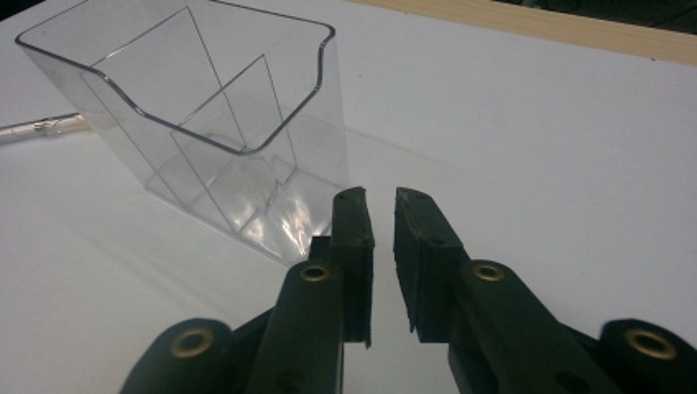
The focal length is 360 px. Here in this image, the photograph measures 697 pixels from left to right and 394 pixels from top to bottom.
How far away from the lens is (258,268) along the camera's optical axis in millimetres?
191

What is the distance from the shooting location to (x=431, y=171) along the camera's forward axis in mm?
221

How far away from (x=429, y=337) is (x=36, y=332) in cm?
20.6

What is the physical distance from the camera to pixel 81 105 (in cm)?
17.0

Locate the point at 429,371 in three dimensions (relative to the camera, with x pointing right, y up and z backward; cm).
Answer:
(3.5, -7.6, -15.3)

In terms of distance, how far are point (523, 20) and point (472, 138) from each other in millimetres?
199

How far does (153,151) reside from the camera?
165mm

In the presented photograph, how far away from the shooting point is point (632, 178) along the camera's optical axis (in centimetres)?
20.4

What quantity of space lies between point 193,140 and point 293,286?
0.086 meters

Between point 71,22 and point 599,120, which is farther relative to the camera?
point 599,120

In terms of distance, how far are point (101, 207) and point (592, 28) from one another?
16.95 inches

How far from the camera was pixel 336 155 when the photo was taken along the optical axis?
179mm

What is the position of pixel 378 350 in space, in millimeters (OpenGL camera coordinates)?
(14, -70, -161)

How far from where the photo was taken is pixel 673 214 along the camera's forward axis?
0.188 m

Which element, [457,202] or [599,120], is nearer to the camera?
[457,202]

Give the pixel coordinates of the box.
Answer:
[206, 123]

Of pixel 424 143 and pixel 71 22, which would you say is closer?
pixel 71 22

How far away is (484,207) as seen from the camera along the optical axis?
0.662ft
